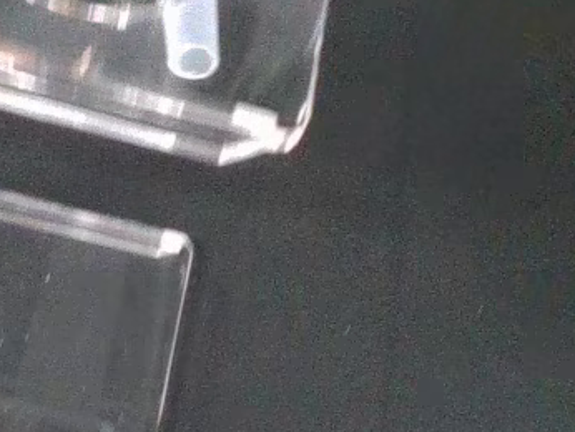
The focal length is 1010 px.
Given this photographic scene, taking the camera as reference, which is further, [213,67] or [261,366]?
[261,366]

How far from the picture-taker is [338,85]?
0.427m

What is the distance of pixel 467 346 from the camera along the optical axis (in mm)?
379

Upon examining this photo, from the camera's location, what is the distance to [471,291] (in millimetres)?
392

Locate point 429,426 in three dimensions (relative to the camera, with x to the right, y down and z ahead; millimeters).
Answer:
(49, 74, 359)

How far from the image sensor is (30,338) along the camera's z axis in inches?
13.17

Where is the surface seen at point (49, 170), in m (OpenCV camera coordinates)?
(-0.088, -0.017, 0.370)

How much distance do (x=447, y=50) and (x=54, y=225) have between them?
0.195m

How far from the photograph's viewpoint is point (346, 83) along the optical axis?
16.88 inches

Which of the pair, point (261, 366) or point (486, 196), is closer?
point (261, 366)

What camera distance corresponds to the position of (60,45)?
0.164 metres

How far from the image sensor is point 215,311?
1.178ft

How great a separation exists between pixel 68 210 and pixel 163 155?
45 millimetres

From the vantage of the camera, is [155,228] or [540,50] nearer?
[155,228]

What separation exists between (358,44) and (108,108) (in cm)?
28.9

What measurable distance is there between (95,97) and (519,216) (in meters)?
0.282

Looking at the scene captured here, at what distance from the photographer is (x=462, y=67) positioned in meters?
0.450

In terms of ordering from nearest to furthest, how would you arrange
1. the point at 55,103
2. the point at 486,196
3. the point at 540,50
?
the point at 55,103
the point at 486,196
the point at 540,50

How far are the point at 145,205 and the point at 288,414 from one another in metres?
0.094

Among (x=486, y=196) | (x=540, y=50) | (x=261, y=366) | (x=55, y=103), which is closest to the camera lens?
(x=55, y=103)

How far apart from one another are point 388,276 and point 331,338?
3.6 cm

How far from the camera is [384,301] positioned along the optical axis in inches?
14.94

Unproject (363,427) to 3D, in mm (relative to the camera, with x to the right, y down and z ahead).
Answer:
(26, 73, 351)
